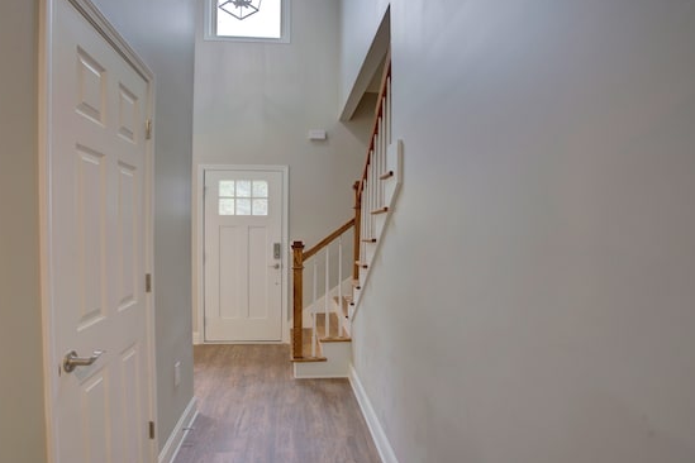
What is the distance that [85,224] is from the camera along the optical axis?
1.22 metres

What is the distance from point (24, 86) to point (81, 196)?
37 cm

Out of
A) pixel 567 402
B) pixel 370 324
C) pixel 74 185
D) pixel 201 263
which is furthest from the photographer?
pixel 201 263

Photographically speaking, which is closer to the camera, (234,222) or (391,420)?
(391,420)

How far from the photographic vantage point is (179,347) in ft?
7.36

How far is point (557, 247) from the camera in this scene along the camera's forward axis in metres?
0.85

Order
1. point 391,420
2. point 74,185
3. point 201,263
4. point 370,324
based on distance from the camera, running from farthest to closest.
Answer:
point 201,263 > point 370,324 > point 391,420 > point 74,185

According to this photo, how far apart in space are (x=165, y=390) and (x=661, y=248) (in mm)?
2178

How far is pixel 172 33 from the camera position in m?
2.12

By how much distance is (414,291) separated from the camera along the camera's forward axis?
177 centimetres

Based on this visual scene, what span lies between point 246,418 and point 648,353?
2537mm

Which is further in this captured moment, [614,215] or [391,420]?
[391,420]

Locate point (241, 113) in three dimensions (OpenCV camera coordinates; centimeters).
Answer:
(-120, -133, 433)

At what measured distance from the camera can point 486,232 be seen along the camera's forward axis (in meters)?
1.15

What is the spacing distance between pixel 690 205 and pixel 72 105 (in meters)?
1.48

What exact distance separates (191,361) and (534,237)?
233cm

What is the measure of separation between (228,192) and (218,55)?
1.54 metres

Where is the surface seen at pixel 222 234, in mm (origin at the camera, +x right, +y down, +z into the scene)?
(-1412, 37, 4273)

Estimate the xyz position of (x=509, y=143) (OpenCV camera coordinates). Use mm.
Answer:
(421, -229, 1047)

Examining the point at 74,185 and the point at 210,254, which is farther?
the point at 210,254

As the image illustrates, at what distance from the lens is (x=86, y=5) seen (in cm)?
121

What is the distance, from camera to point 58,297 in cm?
105

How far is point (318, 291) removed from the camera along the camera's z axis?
443cm
